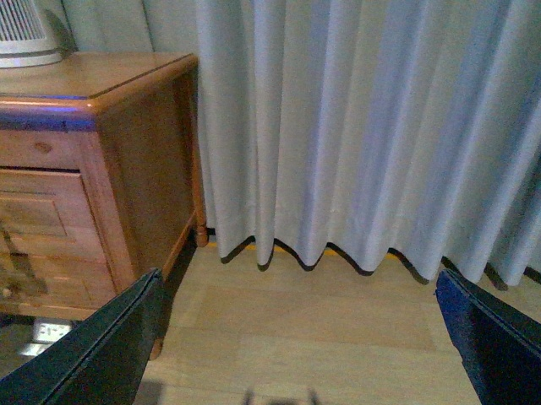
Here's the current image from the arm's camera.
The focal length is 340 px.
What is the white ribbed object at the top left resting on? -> the wooden cabinet
How far off is the light wooden floor seen at (338, 330) from whoever took this picture? Round it. Answer in a sentence. -> Relative to the camera, the light wooden floor seen at (338, 330) sits at a depth of 74 centimeters.
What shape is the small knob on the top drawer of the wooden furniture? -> oval
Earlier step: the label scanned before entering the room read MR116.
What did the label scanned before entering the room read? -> The label read MR116.
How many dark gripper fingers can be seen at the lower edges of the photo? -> There are two dark gripper fingers.
